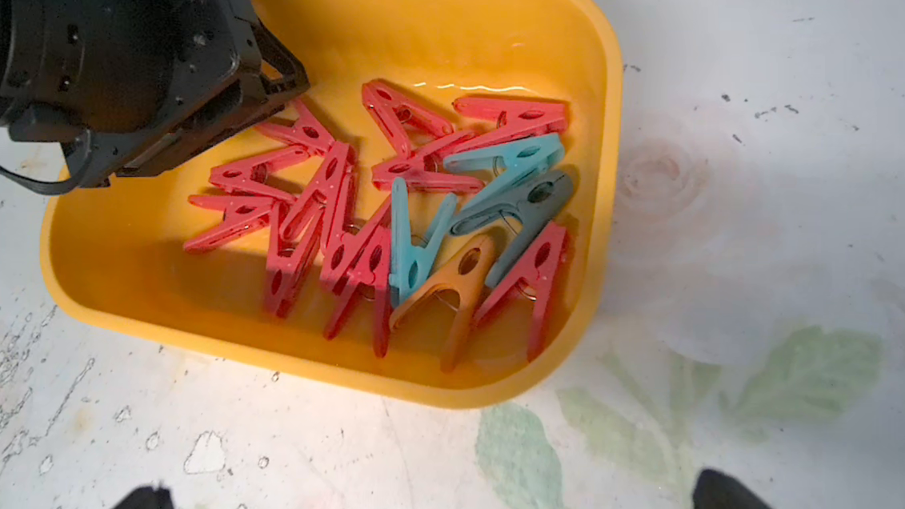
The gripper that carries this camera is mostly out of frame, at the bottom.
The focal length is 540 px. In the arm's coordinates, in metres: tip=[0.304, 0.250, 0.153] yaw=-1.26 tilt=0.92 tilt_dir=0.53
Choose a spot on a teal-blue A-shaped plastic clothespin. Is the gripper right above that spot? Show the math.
Teal-blue A-shaped plastic clothespin: pixel (414, 259)
Going straight down, the gripper lands at: (517, 478)
Gap right in the image ≈ -0.040 m
Gap up in the image ≈ 0.084 m
Image right, in the arm's axes = (cos(yaw), sin(yaw)) = (cos(-1.26), sin(-1.26)) = (0.306, -0.952)
Image up, in the arm's axes = (-sin(yaw), cos(yaw)) = (0.952, 0.306)
Move = gap right × image right + gap up × image up = -0.040 × (0.306, -0.952) + 0.084 × (0.952, 0.306) = (0.068, 0.064) m
Target = tip + move = (0.304, 0.250) + (0.068, 0.064) = (0.372, 0.314) m
Distance to move = √(0.068² + 0.064²) = 0.093 m
Lined up (within 0.02 m)? 0.093 ≥ 0.02, so no
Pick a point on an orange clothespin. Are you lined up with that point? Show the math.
Orange clothespin: pixel (462, 275)
Going straight down, the gripper lands at: (517, 478)
Gap right in the image ≈ -0.018 m
Gap up in the image ≈ 0.076 m
Image right, in the arm's axes = (cos(yaw), sin(yaw)) = (cos(-1.26), sin(-1.26)) = (0.306, -0.952)
Image up, in the arm's axes = (-sin(yaw), cos(yaw)) = (0.952, 0.306)
Move = gap right × image right + gap up × image up = -0.018 × (0.306, -0.952) + 0.076 × (0.952, 0.306) = (0.067, 0.040) m
Target = tip + move = (0.304, 0.250) + (0.067, 0.040) = (0.371, 0.290) m
Distance to move = √(0.067² + 0.040²) = 0.078 m
Lined up (within 0.02 m)? 0.078 ≥ 0.02, so no
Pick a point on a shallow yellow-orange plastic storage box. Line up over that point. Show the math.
Shallow yellow-orange plastic storage box: pixel (462, 32)
Going straight down, the gripper lands at: (517, 478)
Gap right in the image ≈ -0.010 m
Gap up in the image ≈ 0.183 m
Image right, in the arm's axes = (cos(yaw), sin(yaw)) = (cos(-1.26), sin(-1.26)) = (0.306, -0.952)
Image up, in the arm's axes = (-sin(yaw), cos(yaw)) = (0.952, 0.306)
Move = gap right × image right + gap up × image up = -0.010 × (0.306, -0.952) + 0.183 × (0.952, 0.306) = (0.171, 0.066) m
Target = tip + move = (0.304, 0.250) + (0.171, 0.066) = (0.475, 0.316) m
Distance to move = √(0.171² + 0.066²) = 0.183 m
Lined up before moving (within 0.02 m)? 0.183 ≥ 0.02, so no
